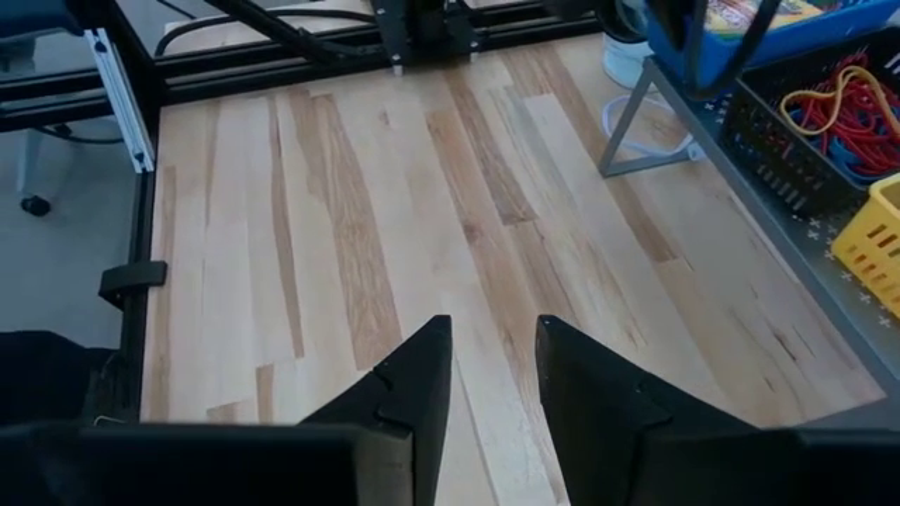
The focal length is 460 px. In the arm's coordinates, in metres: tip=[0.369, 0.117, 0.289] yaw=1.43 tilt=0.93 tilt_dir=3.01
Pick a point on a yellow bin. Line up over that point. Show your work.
Yellow bin: at (866, 243)
Going straight down, the gripper lands at: (467, 482)
Offset right in the picture: about 0.234 m
Offset up in the picture: about 0.109 m
Picture right, in the arm's axes = (cos(yaw), sin(yaw)) = (cos(1.43), sin(1.43)) = (0.140, 0.990)
Picture up, in the arm's axes = (-sin(yaw), cos(yaw)) = (-0.990, 0.140)
Move = offset right * picture right + offset up * picture up = 0.234 * (0.140, 0.990) + 0.109 * (-0.990, 0.140) = (-0.075, 0.247) m
New position = tip + move = (0.369, 0.117) + (-0.075, 0.247) = (0.294, 0.364) m
Length of the move = sqrt((-0.075)^2 + 0.247^2) = 0.258 m
Already lined up (within 0.02 m)? 0.258 >= 0.02, so no
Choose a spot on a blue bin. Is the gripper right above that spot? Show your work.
Blue bin: at (851, 26)
Going straight down, the gripper lands at: (467, 482)
Offset right in the picture: about 0.277 m
Offset up in the picture: about 0.278 m
Picture right, in the arm's axes = (cos(yaw), sin(yaw)) = (cos(1.43), sin(1.43)) = (0.140, 0.990)
Picture up, in the arm's axes = (-sin(yaw), cos(yaw)) = (-0.990, 0.140)
Move = offset right * picture right + offset up * picture up = 0.277 * (0.140, 0.990) + 0.278 * (-0.990, 0.140) = (-0.236, 0.313) m
New position = tip + move = (0.369, 0.117) + (-0.236, 0.313) = (0.133, 0.430) m
Length of the move = sqrt((-0.236)^2 + 0.313^2) = 0.392 m
Lined up (within 0.02 m)? 0.392 >= 0.02, so no
